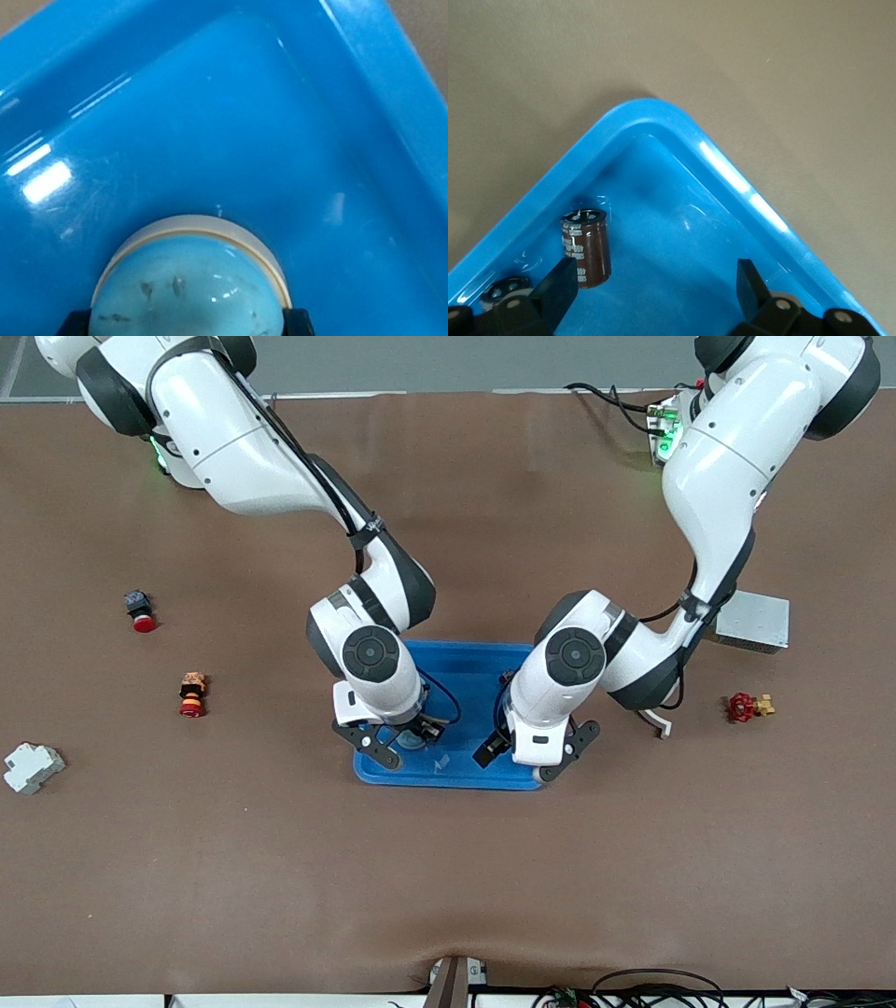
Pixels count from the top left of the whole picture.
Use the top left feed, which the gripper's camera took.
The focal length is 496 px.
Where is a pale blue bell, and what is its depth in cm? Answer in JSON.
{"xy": [183, 335], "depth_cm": 13.0}
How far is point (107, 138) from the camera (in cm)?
16.1
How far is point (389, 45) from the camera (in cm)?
12.4
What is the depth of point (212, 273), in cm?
13.6
